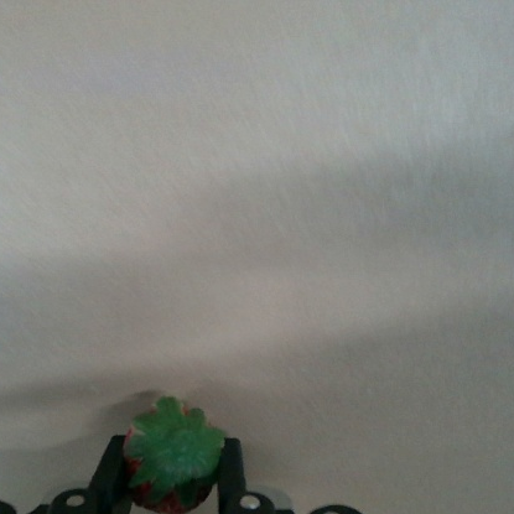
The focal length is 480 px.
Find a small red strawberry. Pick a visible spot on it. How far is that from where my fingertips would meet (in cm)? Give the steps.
Where the fingertips would meet: at (174, 484), depth ≈ 16.4 cm
Small red strawberry: at (171, 445), depth ≈ 14.0 cm
Ahead = object depth - fingertip depth = 14.0 - 16.4 = -2.4 cm
Right of the fingertips ≈ 0.1 cm
Down from the fingertips ≈ -2.1 cm
Straight-line distance = sqrt(ahead^2 + right^2 + down^2) = sqrt((-2.4)^2 + 0.1^2 + (-2.1)^2) = 3.2 cm
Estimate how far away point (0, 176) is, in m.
0.15
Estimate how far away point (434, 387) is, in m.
0.16
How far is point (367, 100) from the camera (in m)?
0.14
